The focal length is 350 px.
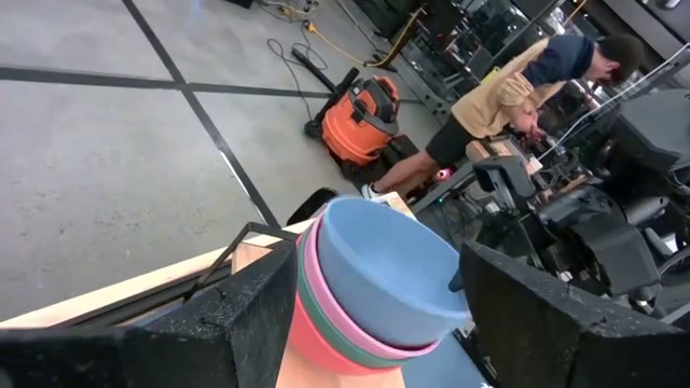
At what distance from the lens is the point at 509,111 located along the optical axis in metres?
1.717

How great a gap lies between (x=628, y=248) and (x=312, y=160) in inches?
78.20

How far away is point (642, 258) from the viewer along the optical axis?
255mm

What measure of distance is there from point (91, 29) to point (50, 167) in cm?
90.1

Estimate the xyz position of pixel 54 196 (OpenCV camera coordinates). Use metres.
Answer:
(-0.976, -0.002, 1.145)

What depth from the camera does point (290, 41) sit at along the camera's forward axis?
305.8cm

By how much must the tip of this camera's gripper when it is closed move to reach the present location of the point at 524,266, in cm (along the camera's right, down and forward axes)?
(3.3, -0.2, -2.4)

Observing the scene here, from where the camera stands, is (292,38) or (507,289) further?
(292,38)

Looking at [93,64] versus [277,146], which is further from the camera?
[277,146]

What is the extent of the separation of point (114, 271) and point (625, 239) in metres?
1.311

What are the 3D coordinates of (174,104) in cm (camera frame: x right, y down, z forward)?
(-86.9, -46.5, 172.9)

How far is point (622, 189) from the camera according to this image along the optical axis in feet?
0.963

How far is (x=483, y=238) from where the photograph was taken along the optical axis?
33.9cm

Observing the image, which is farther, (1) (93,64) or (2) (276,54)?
(2) (276,54)

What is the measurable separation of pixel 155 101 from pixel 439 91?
3.581 meters

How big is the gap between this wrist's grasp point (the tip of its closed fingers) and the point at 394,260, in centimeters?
23.6

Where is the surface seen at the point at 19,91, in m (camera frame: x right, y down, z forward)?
(-1.221, -0.395, 1.285)

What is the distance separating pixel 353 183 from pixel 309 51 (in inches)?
62.32

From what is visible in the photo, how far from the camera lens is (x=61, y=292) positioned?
3.292ft

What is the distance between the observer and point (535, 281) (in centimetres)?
7.5

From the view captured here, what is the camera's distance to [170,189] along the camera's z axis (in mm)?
1432

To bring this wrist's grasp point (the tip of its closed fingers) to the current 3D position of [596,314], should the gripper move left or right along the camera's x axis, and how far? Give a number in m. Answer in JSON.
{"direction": "right", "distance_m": 0.034}

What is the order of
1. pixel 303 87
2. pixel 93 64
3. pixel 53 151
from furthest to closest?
pixel 303 87, pixel 93 64, pixel 53 151

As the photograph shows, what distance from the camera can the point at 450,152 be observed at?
1953 mm

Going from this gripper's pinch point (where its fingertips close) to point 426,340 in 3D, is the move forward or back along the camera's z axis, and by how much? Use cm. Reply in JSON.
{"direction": "forward", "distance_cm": 14.7}

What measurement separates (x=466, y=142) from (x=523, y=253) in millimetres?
1704

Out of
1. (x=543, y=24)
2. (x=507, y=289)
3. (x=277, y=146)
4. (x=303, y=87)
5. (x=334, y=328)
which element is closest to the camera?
(x=507, y=289)
